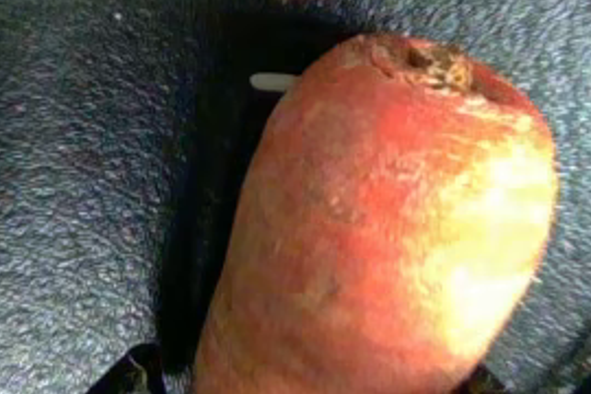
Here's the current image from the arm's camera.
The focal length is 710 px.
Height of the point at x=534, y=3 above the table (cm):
0.0
